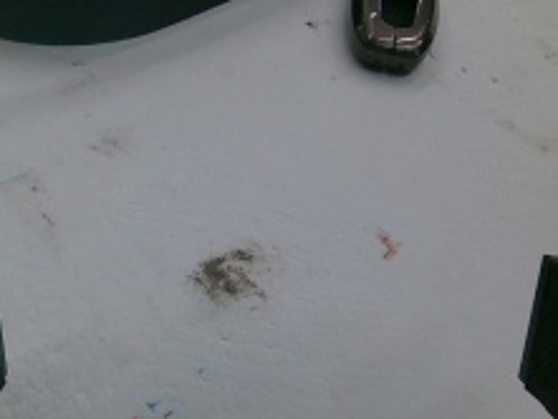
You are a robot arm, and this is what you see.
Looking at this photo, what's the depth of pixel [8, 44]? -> 23.6 cm.
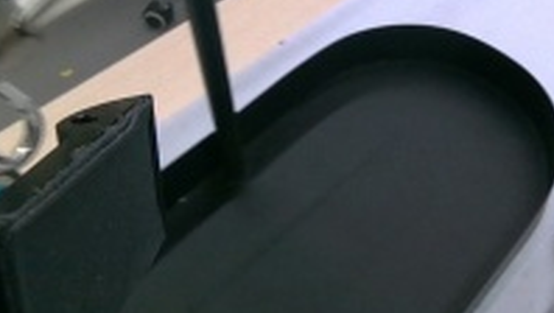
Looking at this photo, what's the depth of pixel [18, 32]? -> 14.6 cm.
